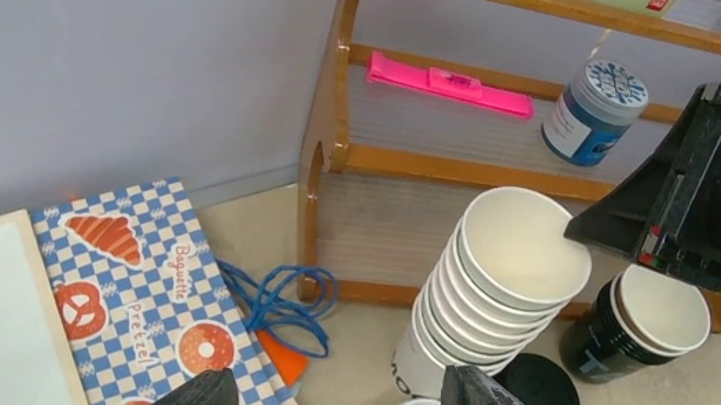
(1) Tell me how far the end effector's fingertips are from the wooden rack located at (441, 168). Report lengths in mm. Reply in plain English.
Solution: 355 millimeters from the fingertips.
